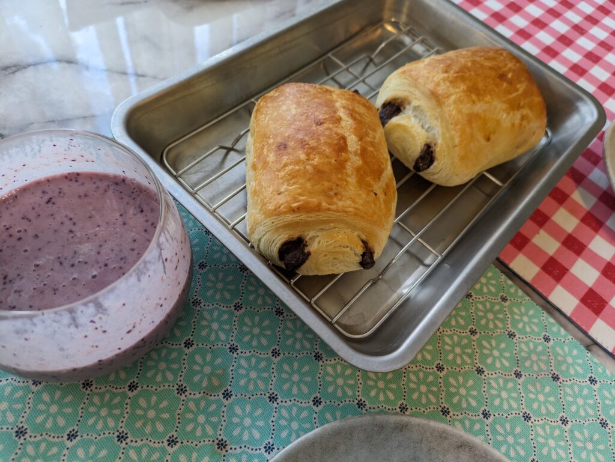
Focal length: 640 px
Operator: Out of the rack wire grid and the golden brown pastry near x=317, y=181, which one is the farther away?
Robot: the rack wire grid
Operator: For the golden brown pastry near x=317, y=181, is its width over 1.3 inches? Write 1 for yes and 0 for no.
Robot: 1
Operator: How about the rack wire grid, does it exceed 3.2 inches across? Write 1 for yes and 0 for no.
Robot: 1
